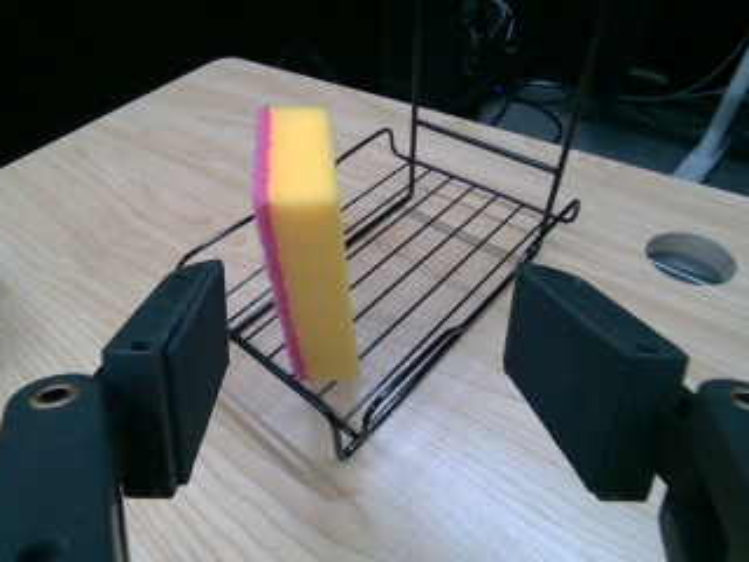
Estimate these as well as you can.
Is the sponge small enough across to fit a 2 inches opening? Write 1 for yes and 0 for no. 1
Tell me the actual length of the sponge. 4.8 inches
